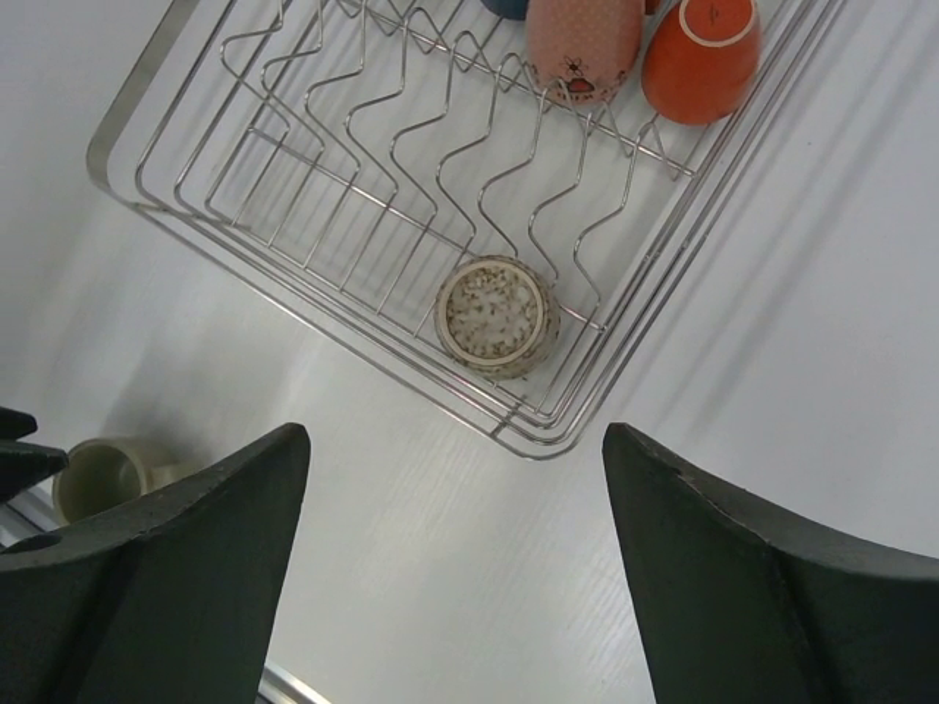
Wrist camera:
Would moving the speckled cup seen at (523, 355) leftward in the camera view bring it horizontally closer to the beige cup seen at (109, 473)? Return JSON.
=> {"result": "yes"}
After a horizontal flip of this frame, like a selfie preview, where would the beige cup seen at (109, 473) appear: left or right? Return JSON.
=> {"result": "right"}
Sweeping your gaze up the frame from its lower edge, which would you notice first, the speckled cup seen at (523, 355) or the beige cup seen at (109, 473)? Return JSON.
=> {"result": "the beige cup"}
